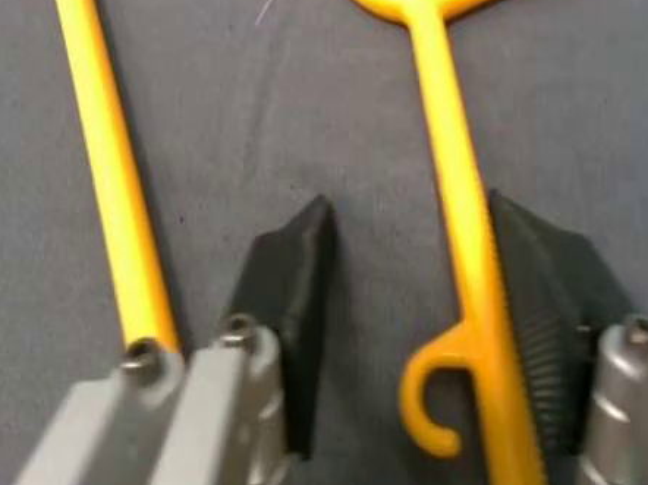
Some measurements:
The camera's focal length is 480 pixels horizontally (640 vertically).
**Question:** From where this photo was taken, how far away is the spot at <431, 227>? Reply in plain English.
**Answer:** The range from the camera to the spot at <431, 227> is 6.0 inches.

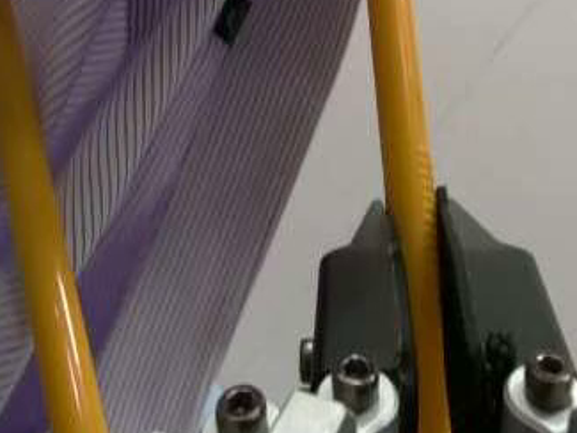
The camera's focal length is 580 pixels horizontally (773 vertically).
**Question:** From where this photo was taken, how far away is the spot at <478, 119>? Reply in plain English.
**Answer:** The range from the camera to the spot at <478, 119> is 29.9 inches.

